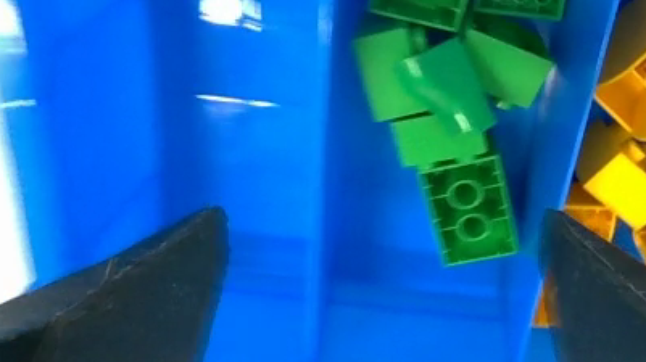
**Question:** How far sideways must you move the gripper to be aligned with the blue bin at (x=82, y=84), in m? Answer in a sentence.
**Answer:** Centering the tool tip on the blue bin at (x=82, y=84) calls for a sideways translation of 0.101 meters to the left.

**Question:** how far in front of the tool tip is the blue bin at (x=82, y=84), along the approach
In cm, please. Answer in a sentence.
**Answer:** The fingertips would draw level with the blue bin at (x=82, y=84) after a forward move of 6.7 centimeters.

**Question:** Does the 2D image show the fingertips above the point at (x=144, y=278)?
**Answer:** Yes.

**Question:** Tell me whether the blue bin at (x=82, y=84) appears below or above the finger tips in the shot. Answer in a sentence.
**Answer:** The blue bin at (x=82, y=84) appears above the finger tips in the shot.

